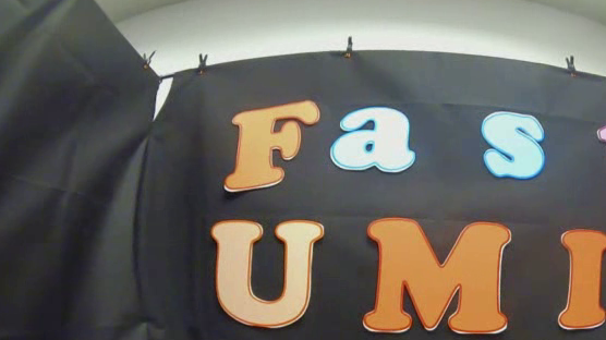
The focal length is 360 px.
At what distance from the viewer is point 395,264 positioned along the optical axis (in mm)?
794

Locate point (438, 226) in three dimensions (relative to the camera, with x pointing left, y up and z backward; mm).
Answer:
(-330, -150, -794)

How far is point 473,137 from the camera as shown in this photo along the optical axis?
33.92 inches

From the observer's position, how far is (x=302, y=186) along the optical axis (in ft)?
3.21

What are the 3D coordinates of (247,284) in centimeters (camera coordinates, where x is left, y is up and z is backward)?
(16.2, -34.5, -90.5)

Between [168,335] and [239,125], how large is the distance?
2.396 feet

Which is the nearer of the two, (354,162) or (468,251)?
(468,251)

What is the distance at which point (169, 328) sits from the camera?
875 mm

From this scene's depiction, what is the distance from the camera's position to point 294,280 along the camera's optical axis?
863 mm

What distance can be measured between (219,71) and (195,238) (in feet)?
2.06

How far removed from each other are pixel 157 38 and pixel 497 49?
133.0 centimetres

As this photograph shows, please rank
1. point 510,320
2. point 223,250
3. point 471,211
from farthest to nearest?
point 223,250, point 471,211, point 510,320

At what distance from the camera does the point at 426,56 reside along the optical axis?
1.02m

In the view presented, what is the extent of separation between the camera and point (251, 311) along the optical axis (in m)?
0.88

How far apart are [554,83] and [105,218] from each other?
136.3cm

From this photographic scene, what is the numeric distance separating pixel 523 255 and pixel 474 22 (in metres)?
0.97

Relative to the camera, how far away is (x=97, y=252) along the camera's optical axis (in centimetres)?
78.5

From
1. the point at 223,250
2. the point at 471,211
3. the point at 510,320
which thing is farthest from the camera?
the point at 223,250

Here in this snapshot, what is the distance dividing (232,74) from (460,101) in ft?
2.39

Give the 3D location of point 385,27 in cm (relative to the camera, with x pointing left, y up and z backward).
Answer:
(-25.9, 62.1, -119.2)

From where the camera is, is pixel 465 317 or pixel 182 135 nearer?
pixel 465 317

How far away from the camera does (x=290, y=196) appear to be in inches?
38.55

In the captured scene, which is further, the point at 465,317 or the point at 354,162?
the point at 354,162
